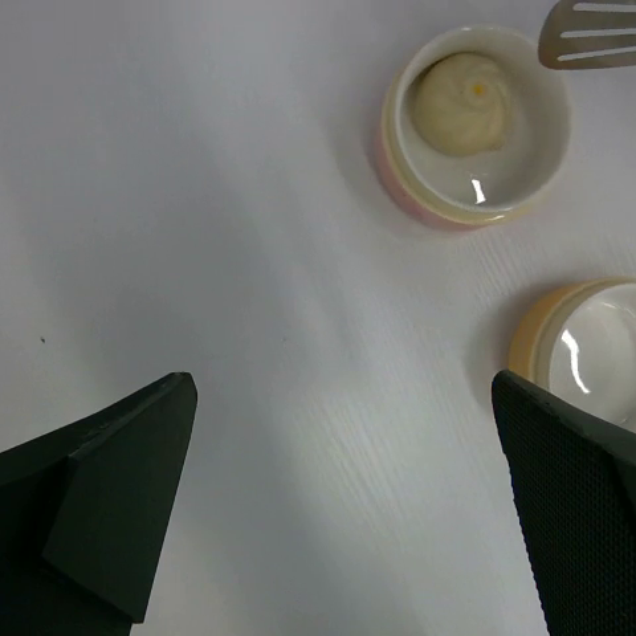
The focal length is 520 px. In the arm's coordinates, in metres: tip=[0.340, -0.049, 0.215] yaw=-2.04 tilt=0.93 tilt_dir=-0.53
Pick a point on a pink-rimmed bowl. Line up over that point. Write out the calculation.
Pink-rimmed bowl: at (501, 191)
Going straight down, the gripper lands at: (320, 364)
Error right in the image: about 0.117 m
Error up in the image: about 0.111 m
Image right, in the arm's axes = (cos(yaw), sin(yaw)) = (cos(-2.04), sin(-2.04)) = (-0.452, -0.892)
Image up, in the arm's axes = (-sin(yaw), cos(yaw)) = (0.892, -0.452)
Move = error right * image right + error up * image up = 0.117 * (-0.452, -0.892) + 0.111 * (0.892, -0.452) = (0.046, -0.155) m
New position = tip + move = (0.340, -0.049) + (0.046, -0.155) = (0.386, -0.204) m
Distance to move = sqrt(0.046^2 + (-0.155)^2) = 0.162 m
Already lined up (within 0.02 m)? 0.162 >= 0.02, so no
